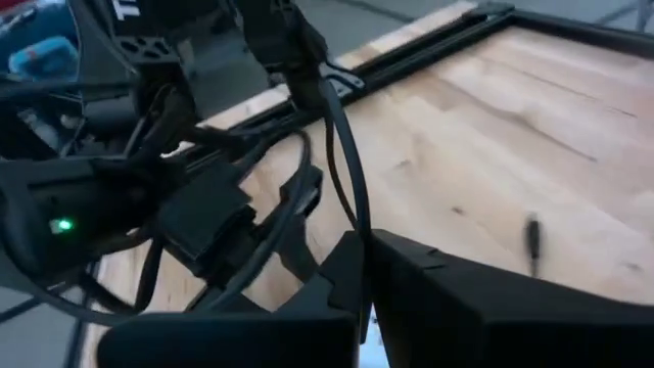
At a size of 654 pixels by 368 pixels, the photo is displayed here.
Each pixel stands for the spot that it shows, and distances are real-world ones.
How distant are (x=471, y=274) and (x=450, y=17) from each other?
69.9 cm

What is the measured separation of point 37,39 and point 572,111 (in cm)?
231.9

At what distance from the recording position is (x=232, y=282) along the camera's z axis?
22.9cm

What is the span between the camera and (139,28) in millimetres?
239

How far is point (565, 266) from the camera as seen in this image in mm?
259

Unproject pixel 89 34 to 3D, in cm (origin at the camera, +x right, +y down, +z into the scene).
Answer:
(-16.2, -10.2, 22.2)

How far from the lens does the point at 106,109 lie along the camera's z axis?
0.750ft

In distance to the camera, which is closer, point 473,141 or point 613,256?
point 613,256

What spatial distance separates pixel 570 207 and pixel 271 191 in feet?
1.061

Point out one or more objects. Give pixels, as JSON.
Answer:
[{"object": "black USB cable", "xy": [353, 151]}]

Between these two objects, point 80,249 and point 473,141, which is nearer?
point 80,249

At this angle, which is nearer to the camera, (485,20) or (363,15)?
(485,20)

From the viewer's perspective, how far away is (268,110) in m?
0.562

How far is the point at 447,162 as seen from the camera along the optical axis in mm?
377

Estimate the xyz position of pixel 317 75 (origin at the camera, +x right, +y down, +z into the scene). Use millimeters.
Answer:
(-18, -164, 490)

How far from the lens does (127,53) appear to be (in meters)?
0.227

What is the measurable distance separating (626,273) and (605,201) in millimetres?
71

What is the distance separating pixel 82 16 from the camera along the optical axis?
220 millimetres
